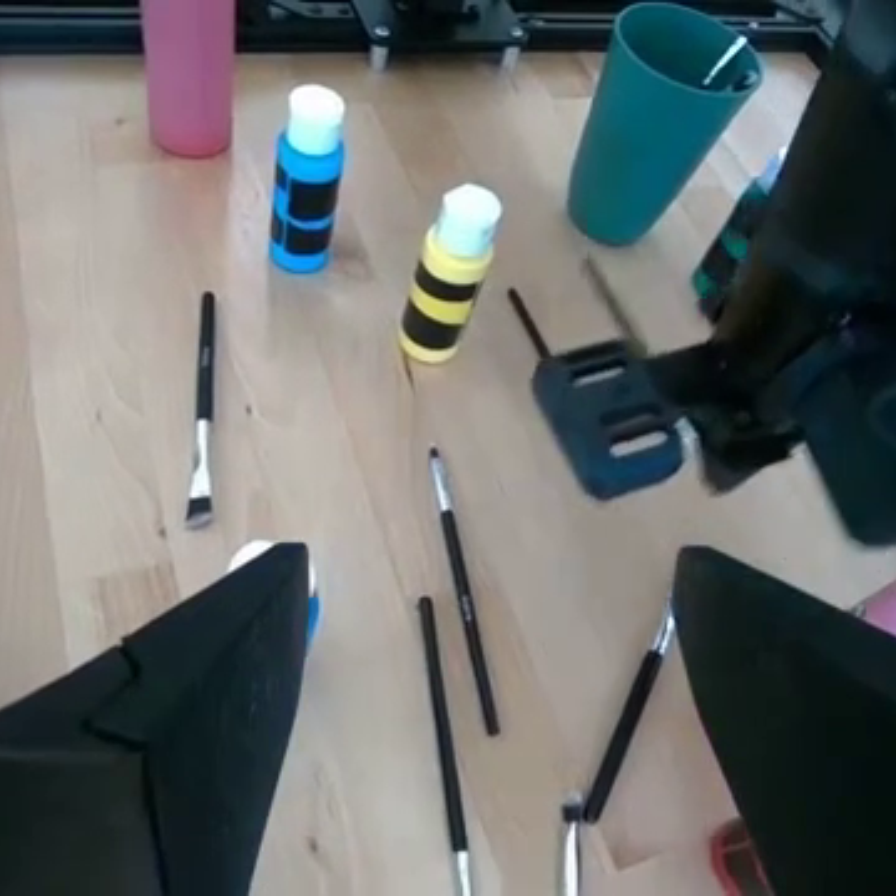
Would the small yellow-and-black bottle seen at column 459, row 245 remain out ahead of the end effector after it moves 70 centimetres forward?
no
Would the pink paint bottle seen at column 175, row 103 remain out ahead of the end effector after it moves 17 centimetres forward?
yes
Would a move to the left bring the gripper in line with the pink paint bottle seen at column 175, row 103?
yes
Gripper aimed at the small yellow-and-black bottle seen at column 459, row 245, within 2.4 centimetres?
yes
